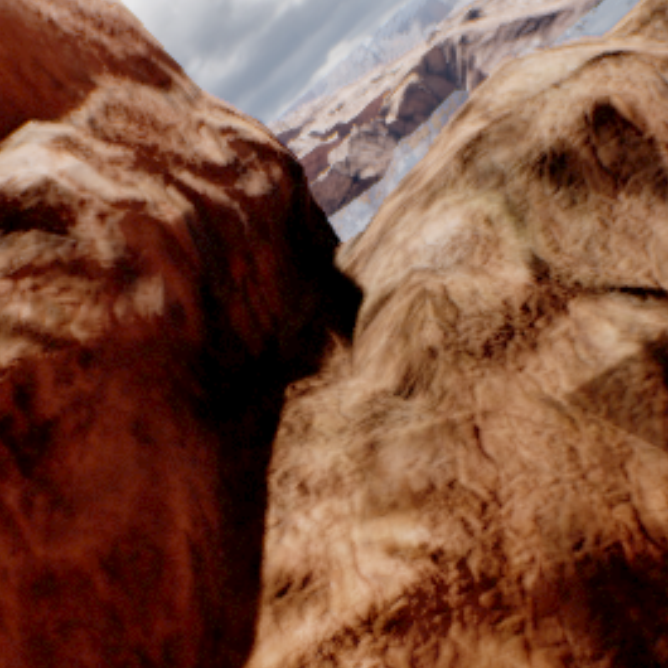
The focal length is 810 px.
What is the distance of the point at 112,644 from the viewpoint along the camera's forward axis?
2.74 m

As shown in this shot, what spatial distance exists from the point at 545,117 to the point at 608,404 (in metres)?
2.80

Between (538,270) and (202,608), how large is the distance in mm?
2921

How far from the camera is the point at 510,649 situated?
2.90 metres

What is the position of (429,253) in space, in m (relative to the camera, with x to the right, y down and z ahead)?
(0.64, -0.50, 5.44)

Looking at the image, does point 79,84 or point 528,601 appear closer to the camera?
point 528,601

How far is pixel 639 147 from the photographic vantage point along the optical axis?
5282mm

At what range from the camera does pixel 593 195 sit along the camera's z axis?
17.4ft

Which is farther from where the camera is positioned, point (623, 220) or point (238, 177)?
point (238, 177)

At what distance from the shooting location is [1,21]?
201 inches

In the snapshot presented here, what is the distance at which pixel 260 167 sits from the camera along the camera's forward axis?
5690 mm

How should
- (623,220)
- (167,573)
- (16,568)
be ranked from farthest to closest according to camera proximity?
1. (623,220)
2. (167,573)
3. (16,568)

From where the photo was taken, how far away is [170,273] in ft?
13.3

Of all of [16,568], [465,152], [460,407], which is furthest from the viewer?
[465,152]

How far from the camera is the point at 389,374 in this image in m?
4.39

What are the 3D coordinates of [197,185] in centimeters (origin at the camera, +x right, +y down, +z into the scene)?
(-81, -86, 502)

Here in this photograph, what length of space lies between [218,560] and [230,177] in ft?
9.47

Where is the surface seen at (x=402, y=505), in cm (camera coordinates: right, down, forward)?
(30, 75, 342)

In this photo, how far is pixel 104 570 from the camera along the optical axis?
2865 mm

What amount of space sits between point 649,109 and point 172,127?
3.09 m

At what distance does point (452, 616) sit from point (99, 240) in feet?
7.65

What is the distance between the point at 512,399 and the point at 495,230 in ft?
5.84

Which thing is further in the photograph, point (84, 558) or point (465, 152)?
point (465, 152)
